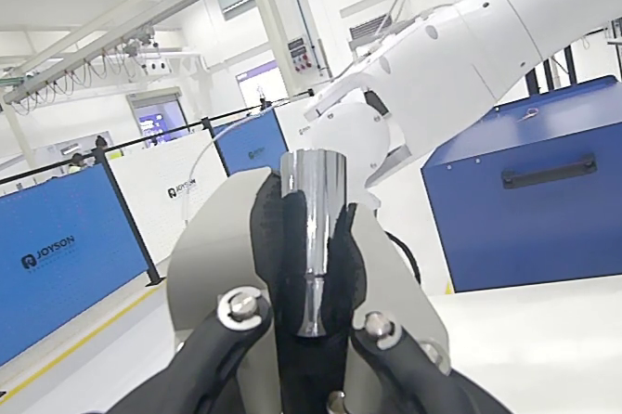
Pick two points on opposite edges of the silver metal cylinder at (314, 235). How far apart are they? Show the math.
Physical size ≈ 5.1 cm
Opposite edges: (312, 148), (317, 336)
Size in the image = √((317 - 312)² + (336 - 148)²) = 188 px
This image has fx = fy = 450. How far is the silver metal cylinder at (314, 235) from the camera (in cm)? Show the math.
Distance from the camera = focal length · physical size / size in the image = 450 · 5.1 / 188 = 12.2 cm
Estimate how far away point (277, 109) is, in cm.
587.7
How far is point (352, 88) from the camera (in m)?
0.428
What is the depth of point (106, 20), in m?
5.864
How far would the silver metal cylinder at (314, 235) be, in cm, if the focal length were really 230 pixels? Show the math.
Distance from the camera = focal length · physical size / size in the image = 230 · 5.1 / 188 = 6.2 cm
